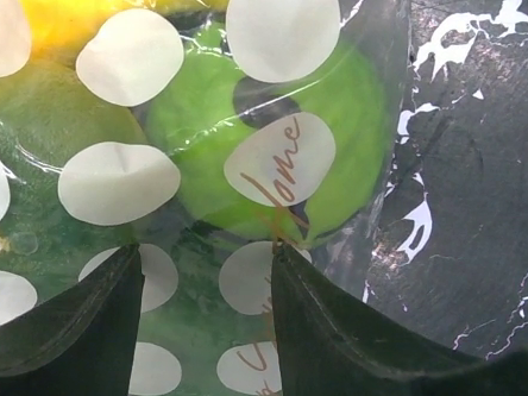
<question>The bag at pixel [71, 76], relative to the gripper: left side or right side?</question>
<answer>left</answer>
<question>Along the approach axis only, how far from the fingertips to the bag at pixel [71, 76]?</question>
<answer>0.7 inches</answer>
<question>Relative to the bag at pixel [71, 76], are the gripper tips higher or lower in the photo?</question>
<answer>lower</answer>
